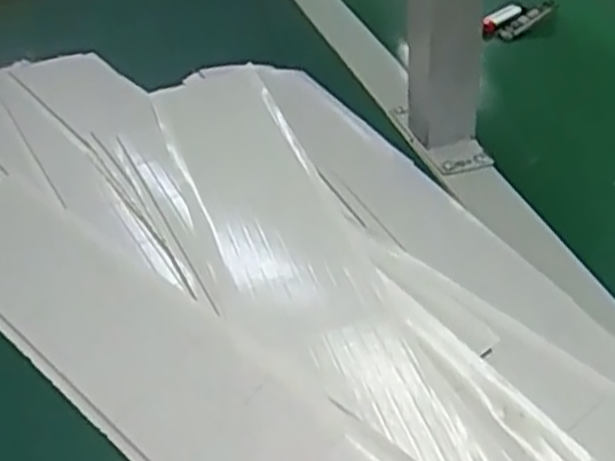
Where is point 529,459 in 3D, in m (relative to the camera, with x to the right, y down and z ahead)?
(0.093, 0.096, 0.342)

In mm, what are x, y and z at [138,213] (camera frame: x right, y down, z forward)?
(-106, -11, 524)

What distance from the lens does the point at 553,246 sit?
606 mm

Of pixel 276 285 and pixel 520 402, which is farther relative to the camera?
pixel 276 285

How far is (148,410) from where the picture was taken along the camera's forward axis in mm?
406

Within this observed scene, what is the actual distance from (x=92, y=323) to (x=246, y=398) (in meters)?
0.114

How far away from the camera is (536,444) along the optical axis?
0.348 m

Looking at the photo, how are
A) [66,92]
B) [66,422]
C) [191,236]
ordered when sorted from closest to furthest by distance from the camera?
[66,422]
[191,236]
[66,92]

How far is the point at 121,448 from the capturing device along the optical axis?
39.4cm

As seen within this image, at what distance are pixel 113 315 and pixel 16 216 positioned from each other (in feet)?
0.467

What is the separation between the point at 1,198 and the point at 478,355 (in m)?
0.348

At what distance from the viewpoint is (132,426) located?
400 mm

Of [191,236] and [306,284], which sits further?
[191,236]

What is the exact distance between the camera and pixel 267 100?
23.77 inches

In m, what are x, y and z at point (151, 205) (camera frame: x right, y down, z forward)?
(-0.096, -0.015, 0.520)

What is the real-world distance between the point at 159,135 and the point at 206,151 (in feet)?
0.135

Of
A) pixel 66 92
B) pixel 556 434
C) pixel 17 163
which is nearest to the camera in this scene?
pixel 556 434

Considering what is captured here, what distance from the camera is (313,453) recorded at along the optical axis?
14.18 inches

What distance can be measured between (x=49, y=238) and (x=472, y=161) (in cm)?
28.5

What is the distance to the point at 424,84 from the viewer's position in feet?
1.873

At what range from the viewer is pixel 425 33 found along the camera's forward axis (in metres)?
0.541

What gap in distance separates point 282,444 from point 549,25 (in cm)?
55.2

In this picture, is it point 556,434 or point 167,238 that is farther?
point 167,238
